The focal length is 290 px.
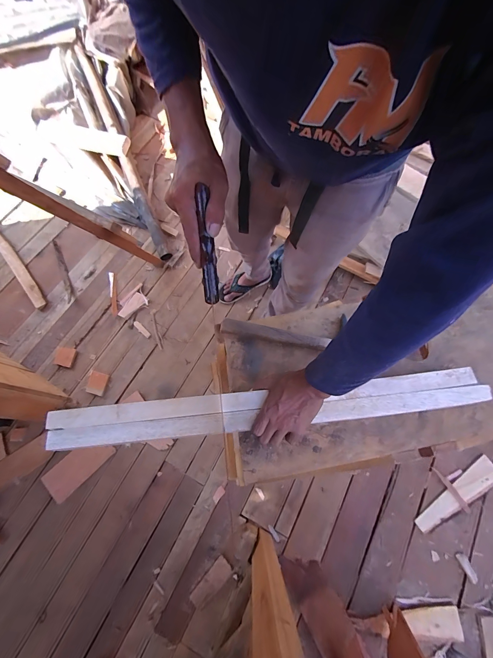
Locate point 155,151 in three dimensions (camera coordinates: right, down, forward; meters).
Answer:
(-0.495, -0.959, 1.592)

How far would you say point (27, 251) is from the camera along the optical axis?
1360mm

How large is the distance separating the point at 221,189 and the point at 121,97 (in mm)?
1771

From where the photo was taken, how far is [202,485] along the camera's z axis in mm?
1039

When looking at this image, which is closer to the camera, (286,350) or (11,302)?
(286,350)

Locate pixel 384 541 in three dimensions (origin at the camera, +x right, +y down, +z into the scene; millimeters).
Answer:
(465, 713, 989)

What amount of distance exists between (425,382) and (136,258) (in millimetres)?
1258

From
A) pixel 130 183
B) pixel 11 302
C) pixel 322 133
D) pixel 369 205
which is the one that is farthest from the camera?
pixel 130 183

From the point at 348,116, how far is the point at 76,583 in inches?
53.73

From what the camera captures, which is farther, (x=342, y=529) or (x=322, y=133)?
(x=342, y=529)

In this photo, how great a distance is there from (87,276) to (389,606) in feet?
5.469

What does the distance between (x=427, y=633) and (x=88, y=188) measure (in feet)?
7.099

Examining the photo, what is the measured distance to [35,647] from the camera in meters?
0.905

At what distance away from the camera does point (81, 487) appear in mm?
1030

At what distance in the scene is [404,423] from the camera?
0.518 metres

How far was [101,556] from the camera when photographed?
963mm

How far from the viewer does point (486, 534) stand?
100.0cm

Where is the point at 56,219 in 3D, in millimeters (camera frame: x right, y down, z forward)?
(-930, -536, 1437)

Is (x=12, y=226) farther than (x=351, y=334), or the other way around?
(x=12, y=226)

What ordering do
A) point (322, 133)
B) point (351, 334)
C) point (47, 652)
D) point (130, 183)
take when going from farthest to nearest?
point (130, 183) → point (47, 652) → point (351, 334) → point (322, 133)

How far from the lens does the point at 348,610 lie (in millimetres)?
930

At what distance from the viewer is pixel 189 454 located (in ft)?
3.489

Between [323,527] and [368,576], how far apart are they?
195 millimetres
